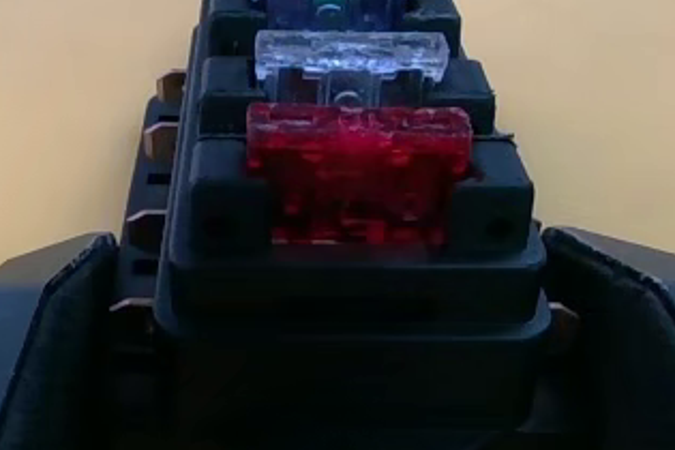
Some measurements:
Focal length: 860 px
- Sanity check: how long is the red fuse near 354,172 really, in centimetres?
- 1.9 centimetres.
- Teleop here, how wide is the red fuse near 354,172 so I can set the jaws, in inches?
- 0.5 inches.
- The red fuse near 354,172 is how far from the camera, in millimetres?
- 76 millimetres.
